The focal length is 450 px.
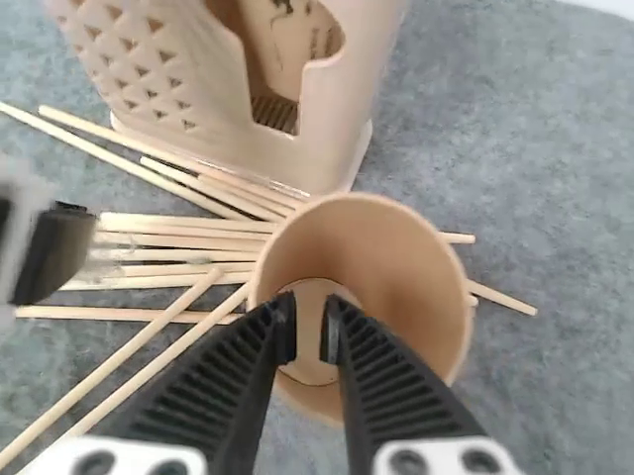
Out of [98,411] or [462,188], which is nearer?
[98,411]

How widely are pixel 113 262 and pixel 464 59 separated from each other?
25.0cm

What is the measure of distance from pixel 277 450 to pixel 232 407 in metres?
0.132

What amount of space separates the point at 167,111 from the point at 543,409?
0.232m

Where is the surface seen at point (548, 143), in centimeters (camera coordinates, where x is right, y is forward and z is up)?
(13.8, 28.0, 5.9)

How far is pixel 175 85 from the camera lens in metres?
0.191

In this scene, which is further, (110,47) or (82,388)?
(82,388)

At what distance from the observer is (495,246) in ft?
0.823

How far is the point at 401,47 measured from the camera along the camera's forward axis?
299 mm

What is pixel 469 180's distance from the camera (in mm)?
266

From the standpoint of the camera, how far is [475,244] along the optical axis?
0.250m

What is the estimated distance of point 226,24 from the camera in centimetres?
15.5

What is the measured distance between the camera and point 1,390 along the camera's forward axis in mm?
204

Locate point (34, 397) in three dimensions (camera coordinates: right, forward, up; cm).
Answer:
(-13.4, 20.4, -7.3)

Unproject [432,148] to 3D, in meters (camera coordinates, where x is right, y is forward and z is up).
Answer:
(0.064, 0.272, 0.054)

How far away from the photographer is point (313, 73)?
0.515ft

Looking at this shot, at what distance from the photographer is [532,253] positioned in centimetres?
25.1

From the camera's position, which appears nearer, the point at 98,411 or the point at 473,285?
the point at 98,411

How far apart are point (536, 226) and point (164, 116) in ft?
0.688

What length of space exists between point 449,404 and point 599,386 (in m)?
0.183

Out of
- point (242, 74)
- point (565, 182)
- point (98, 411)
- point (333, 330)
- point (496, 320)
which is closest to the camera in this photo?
point (333, 330)

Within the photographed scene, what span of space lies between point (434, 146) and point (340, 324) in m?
0.182

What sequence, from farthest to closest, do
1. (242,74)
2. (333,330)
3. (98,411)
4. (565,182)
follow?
1. (565,182)
2. (98,411)
3. (242,74)
4. (333,330)
